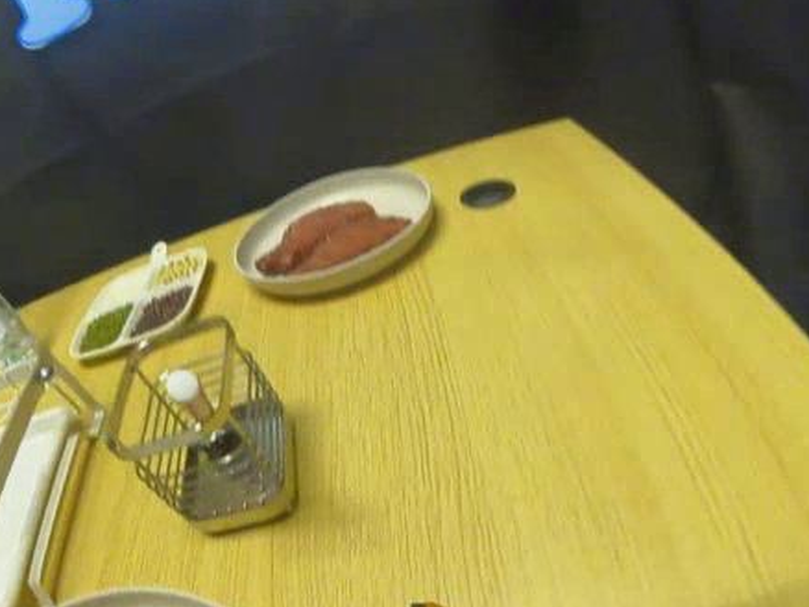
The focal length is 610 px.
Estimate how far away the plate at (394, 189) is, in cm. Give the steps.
Actual span: about 20.4 cm
Opposite edges: (237, 265), (430, 201)
Apparent span = sqrt((430 - 237)^2 + (265 - 201)^2) = 203 px
Depth = focal length * actual span / apparent span = 610 * 20.4 / 203 = 61.3 cm
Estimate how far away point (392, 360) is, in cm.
42.0
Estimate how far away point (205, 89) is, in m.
0.661
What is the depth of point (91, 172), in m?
0.730
